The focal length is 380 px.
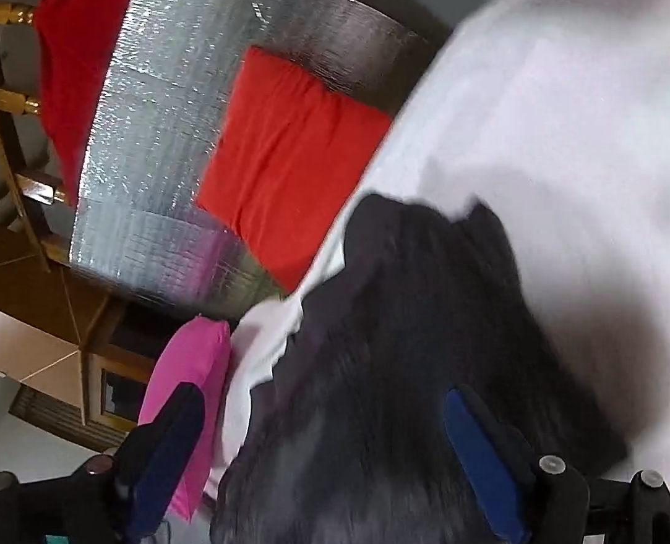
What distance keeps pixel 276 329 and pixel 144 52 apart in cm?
68.0

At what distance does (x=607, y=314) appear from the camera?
0.150 metres

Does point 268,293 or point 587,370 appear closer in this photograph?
point 587,370

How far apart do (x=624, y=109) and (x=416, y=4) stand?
72.3 cm

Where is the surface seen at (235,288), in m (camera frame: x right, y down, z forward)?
(-0.295, 0.048, 1.100)

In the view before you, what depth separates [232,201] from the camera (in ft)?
2.691

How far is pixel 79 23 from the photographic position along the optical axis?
60.7 centimetres

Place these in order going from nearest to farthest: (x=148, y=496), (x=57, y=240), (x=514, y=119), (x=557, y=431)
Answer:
(x=148, y=496) < (x=557, y=431) < (x=514, y=119) < (x=57, y=240)

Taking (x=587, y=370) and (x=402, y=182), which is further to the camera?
(x=402, y=182)

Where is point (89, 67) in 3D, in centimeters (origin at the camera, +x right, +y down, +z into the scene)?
(-58.5, -50.2, 67.8)

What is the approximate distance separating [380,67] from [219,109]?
1.216 ft

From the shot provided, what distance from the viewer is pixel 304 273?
71.5 cm

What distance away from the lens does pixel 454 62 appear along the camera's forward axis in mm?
400

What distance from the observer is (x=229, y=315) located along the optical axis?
1.166 meters

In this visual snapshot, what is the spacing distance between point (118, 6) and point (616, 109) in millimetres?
928

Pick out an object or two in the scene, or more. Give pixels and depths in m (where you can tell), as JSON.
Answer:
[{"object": "dark grey garment", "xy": [394, 343]}, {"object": "silver foil mat", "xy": [178, 95], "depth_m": 0.750}, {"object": "white sheet", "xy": [623, 127], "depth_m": 0.161}, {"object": "pink pillow", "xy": [190, 374]}, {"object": "folded orange-red cloth", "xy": [289, 157], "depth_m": 0.688}]

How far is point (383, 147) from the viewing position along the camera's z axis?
53.8cm

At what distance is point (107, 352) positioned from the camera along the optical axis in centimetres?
94.8
